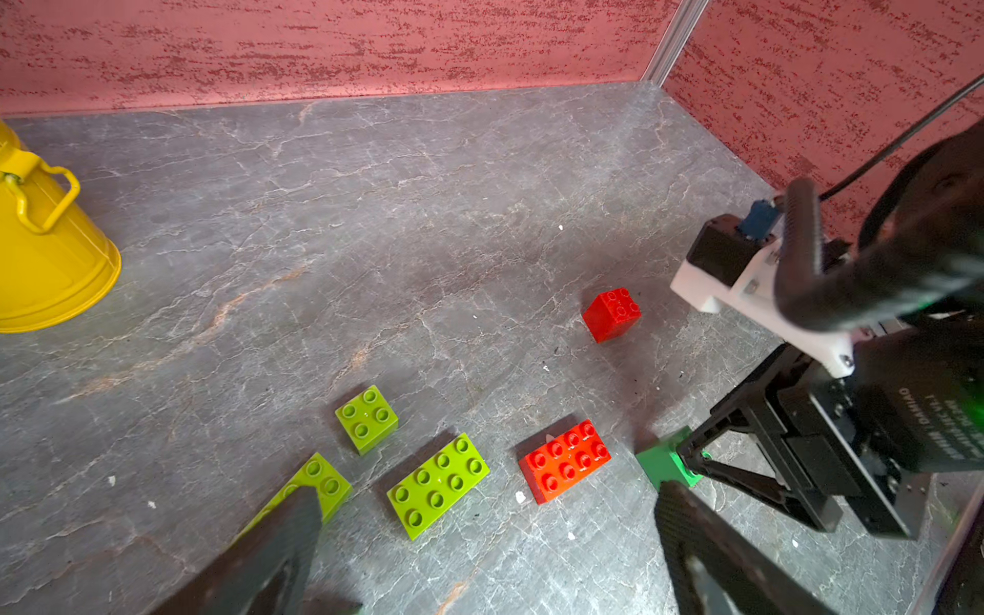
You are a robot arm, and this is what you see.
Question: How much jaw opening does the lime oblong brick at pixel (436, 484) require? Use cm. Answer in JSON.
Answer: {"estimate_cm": 3.2}

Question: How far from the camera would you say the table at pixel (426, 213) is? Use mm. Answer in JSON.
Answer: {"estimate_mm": 386}

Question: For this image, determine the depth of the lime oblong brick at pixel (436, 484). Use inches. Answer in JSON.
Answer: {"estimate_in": 9.1}

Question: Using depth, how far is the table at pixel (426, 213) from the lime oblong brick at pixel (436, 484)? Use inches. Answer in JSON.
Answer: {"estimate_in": 10.3}

